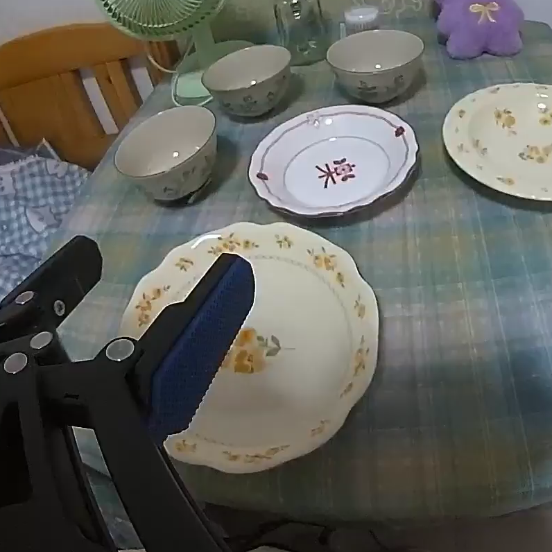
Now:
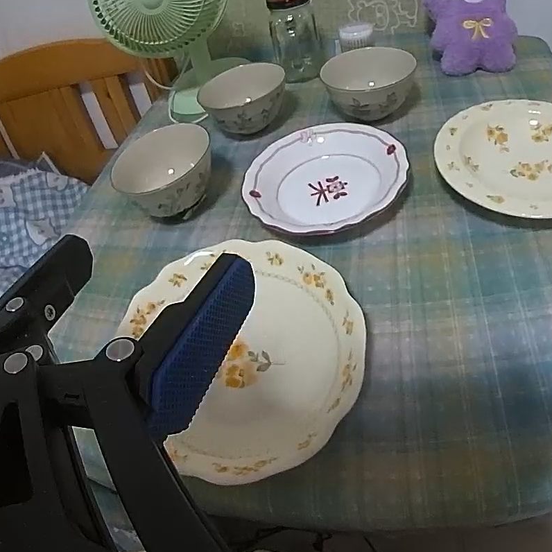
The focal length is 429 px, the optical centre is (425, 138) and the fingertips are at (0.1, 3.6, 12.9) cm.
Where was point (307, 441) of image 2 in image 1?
[320, 427]
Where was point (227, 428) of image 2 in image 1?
[237, 416]
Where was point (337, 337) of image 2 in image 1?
[349, 321]
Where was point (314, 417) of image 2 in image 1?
[326, 403]
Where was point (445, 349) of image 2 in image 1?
[457, 332]
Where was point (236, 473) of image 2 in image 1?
[247, 461]
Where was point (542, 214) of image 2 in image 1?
out of view
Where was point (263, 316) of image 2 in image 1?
[271, 302]
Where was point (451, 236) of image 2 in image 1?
[461, 219]
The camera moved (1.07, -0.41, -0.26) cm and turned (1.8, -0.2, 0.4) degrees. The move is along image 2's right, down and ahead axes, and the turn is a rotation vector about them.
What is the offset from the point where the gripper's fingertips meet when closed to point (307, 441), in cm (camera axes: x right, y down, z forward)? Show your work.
Same point in image 1: (320, 427)
Lens distortion: too large to triangulate
Estimated depth ≈ 21.2 cm
Right of the camera ≈ -7.4 cm
Down from the camera ≈ 19.0 cm
Offset = (right, down, depth) − fingertips = (-7.4, 19.0, 21.2) − (0.1, 3.6, 12.9) = (-7.5, 15.4, 8.3) cm
Between the fingers? no
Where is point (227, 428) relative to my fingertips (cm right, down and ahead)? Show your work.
Same point in image 1: (237, 416)
Lens distortion: too large to triangulate
Estimated depth ≈ 22.9 cm
Right of the camera ≈ -14.1 cm
Down from the camera ≈ 20.7 cm
Offset = (right, down, depth) − fingertips = (-14.1, 20.7, 22.9) − (0.1, 3.6, 12.9) = (-14.2, 17.1, 10.0) cm
Between the fingers? no
